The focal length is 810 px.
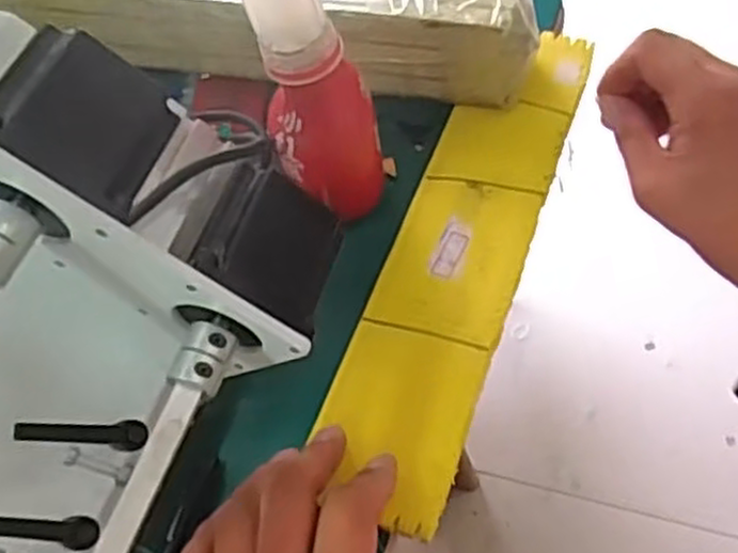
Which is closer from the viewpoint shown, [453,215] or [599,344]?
[453,215]

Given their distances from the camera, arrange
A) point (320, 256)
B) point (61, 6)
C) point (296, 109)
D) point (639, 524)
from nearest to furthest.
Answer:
point (320, 256) → point (296, 109) → point (61, 6) → point (639, 524)

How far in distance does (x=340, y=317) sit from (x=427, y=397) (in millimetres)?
91

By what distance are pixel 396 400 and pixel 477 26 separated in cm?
21.8

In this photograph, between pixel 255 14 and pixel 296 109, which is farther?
pixel 296 109

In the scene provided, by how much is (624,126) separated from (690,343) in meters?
0.837

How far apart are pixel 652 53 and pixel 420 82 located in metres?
0.148

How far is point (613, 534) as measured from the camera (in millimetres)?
1086

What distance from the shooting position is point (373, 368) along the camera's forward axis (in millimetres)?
436

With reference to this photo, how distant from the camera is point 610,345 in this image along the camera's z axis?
126.4 cm

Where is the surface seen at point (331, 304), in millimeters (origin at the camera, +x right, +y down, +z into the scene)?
(-22, 17, 494)

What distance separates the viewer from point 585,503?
3.628ft

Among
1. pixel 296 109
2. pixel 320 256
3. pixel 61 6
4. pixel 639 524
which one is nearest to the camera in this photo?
pixel 320 256

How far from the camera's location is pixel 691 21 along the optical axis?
5.514ft

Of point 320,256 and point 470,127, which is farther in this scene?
point 470,127

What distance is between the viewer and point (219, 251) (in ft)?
1.028

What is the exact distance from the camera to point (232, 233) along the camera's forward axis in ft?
1.050

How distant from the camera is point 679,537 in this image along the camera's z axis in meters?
1.053

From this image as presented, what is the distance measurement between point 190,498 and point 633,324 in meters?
0.971

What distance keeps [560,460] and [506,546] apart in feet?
0.475

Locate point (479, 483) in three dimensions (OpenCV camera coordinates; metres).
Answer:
(0.157, 0.294, 1.141)

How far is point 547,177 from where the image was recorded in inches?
19.23

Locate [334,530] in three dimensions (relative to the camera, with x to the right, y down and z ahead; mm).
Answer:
(-14, 105, 339)
